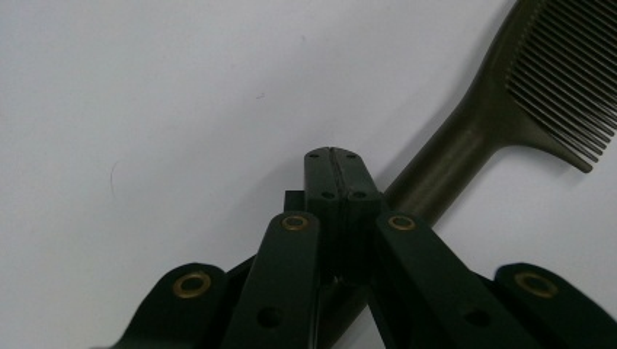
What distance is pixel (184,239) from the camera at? 12.5 cm.
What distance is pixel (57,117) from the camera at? 14.4 cm.
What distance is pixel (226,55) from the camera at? 13.6 cm.
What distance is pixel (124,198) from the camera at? 13.2 cm.
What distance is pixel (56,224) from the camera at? 13.5 cm.
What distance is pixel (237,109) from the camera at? 13.1 cm.
